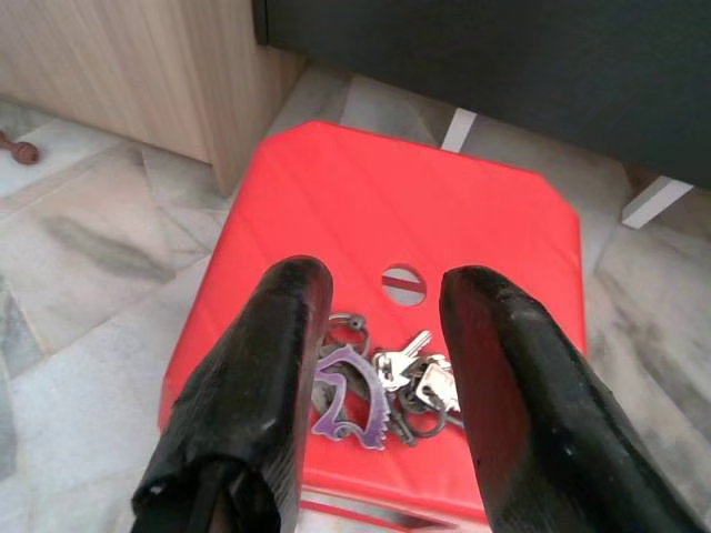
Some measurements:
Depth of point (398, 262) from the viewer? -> 31.4 cm
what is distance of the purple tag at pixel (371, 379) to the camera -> 25.8 cm
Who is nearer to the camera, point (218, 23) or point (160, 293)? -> Point (218, 23)
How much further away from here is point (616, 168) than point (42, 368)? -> 33.4 cm
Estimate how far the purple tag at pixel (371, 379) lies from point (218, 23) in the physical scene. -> 55.7 cm
